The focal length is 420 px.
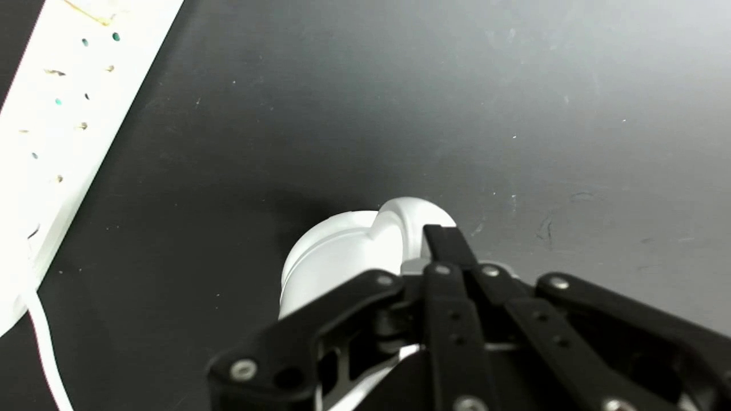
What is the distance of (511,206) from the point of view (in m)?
0.35

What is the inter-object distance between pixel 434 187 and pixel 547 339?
247 mm

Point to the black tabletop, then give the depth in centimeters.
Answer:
[257, 113], 29.7 centimeters

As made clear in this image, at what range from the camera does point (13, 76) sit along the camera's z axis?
27.4cm

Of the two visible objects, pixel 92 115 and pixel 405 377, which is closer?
pixel 405 377

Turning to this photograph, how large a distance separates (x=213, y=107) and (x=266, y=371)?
0.25 m

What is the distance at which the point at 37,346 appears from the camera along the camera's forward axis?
35.5 centimetres

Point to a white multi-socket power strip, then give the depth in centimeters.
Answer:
[86,113], 26.4 centimeters

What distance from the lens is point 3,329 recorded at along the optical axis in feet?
1.03

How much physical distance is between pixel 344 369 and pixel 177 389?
13.80 inches

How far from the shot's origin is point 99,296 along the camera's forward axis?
0.34 metres

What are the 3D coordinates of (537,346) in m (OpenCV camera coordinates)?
(0.036, 0.029, 0.088)

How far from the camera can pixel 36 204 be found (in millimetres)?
278

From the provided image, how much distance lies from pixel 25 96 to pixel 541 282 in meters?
0.29

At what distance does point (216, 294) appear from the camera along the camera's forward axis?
352 mm

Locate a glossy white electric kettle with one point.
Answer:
[331,262]

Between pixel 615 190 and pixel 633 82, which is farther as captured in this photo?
pixel 615 190

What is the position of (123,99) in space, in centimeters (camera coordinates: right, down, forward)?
(-15.9, -7.1, 27.4)

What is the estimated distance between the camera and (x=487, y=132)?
31.8cm

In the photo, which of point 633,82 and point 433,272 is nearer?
point 433,272
